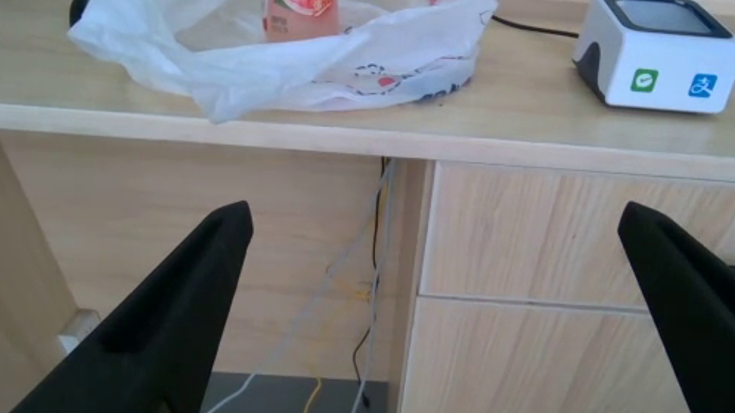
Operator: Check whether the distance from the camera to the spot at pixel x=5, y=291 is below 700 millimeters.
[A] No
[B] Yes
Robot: [A] No
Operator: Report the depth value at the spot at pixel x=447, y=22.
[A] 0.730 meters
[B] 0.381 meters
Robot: [B] 0.381 meters
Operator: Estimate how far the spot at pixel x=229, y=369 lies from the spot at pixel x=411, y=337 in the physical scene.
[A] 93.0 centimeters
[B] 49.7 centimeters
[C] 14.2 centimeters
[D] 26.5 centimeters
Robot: [A] 93.0 centimeters
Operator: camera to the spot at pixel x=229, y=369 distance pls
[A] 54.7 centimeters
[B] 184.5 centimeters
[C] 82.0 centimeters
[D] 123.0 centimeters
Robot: [D] 123.0 centimeters
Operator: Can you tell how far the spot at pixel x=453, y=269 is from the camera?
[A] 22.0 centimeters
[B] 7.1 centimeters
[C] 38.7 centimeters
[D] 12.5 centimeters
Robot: [C] 38.7 centimeters
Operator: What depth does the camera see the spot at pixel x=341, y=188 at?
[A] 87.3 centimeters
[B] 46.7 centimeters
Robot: [A] 87.3 centimeters
